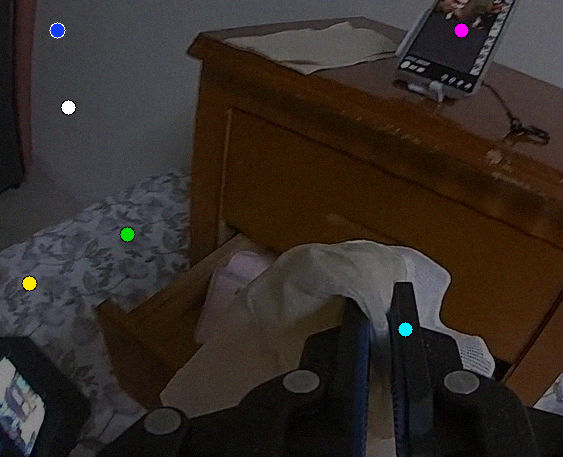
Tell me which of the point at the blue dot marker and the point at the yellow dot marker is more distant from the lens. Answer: point at the blue dot marker
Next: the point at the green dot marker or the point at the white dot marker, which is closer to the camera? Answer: point at the green dot marker
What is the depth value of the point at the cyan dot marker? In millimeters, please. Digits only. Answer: 96
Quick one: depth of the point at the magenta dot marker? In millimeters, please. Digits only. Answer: 356
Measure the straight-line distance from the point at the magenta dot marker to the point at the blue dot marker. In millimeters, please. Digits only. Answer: 1441
